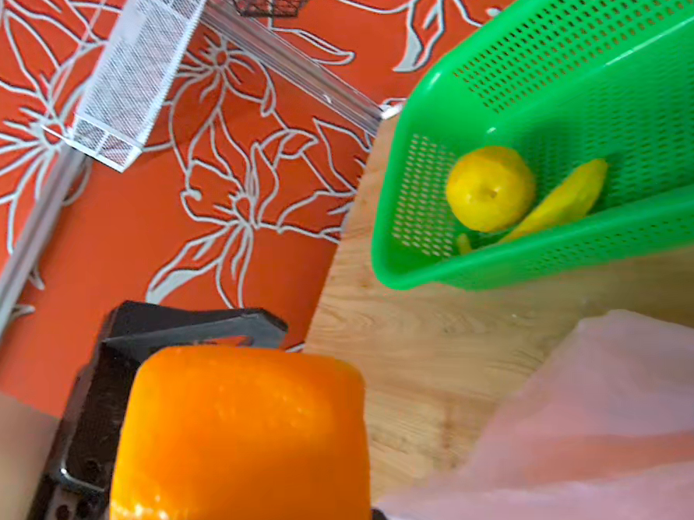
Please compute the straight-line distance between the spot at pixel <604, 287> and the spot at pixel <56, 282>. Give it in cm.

Approx. 62.7 cm

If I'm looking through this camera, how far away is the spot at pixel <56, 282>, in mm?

Approx. 659 mm

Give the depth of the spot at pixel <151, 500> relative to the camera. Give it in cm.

Approx. 8.2 cm

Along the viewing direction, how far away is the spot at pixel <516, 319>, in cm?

Approx. 51.8 cm

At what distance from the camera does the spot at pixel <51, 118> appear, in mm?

Approx. 662 mm

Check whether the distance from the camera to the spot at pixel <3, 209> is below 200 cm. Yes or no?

Yes

